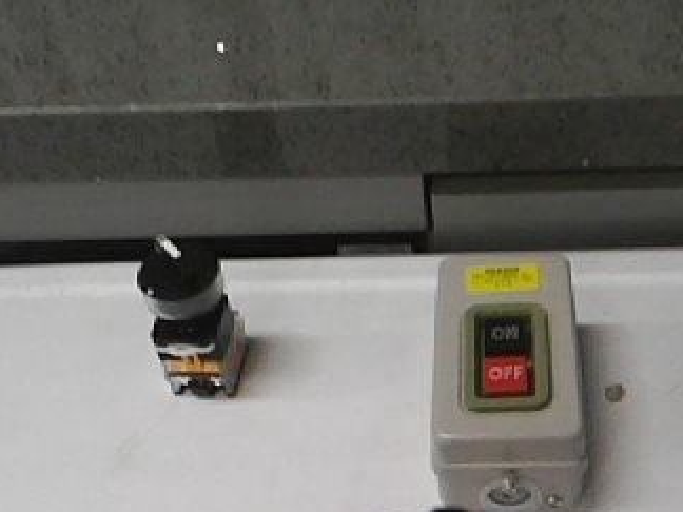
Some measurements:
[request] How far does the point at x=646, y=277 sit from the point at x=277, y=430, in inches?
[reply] Approximately 7.5 inches.
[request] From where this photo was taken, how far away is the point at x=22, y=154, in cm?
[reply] Somewhere near 49.6 centimetres.
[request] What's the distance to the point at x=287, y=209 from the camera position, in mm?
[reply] Around 524 millimetres.
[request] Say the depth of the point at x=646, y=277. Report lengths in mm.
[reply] Around 491 millimetres.
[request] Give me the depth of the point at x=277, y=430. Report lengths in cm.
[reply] 45.0 centimetres, roughly.
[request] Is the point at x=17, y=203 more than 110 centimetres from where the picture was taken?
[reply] No.
